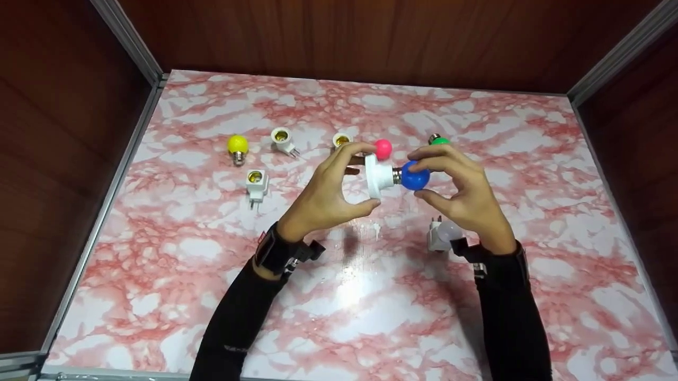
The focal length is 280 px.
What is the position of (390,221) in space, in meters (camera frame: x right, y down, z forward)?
(0.122, 0.061, 0.599)

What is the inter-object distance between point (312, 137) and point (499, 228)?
1.488ft

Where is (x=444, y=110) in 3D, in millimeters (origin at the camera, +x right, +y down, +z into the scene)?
(294, -219, 736)

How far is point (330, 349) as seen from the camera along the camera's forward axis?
0.494 m

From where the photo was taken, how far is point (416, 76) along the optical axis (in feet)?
2.561

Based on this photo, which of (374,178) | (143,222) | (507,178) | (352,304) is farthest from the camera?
(507,178)

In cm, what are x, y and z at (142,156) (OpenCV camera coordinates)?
(-44.3, -8.4, 64.5)

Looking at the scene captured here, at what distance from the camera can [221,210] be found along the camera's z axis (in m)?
0.598

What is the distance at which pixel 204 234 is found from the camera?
1.878 ft

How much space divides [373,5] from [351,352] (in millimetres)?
718

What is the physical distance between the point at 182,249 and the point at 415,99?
665 mm

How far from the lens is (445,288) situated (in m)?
0.544

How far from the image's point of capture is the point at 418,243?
580mm

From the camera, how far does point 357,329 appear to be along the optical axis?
0.508 metres

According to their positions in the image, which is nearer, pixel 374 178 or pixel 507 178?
pixel 374 178

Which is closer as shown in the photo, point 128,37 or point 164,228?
point 164,228

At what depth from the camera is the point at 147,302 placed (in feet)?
1.691

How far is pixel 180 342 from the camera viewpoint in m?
0.488

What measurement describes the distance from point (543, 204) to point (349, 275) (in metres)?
0.470

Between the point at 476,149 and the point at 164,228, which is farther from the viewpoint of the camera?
the point at 476,149

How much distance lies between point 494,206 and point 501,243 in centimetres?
5.3

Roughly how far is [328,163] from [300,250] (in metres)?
0.133

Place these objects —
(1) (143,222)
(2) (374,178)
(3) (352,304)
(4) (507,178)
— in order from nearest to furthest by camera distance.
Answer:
(2) (374,178) < (3) (352,304) < (1) (143,222) < (4) (507,178)
